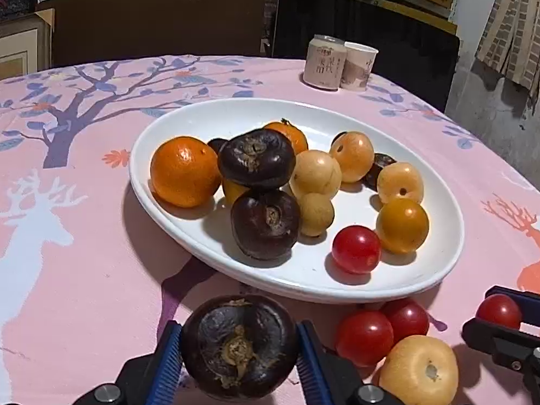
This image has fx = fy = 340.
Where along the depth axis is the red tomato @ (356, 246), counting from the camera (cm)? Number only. 18.2
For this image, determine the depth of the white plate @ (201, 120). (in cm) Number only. 29.6
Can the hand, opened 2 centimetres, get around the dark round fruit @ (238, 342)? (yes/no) No.
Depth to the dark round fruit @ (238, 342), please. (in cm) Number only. 10.7
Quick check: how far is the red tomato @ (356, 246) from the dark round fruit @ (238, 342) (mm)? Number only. 105
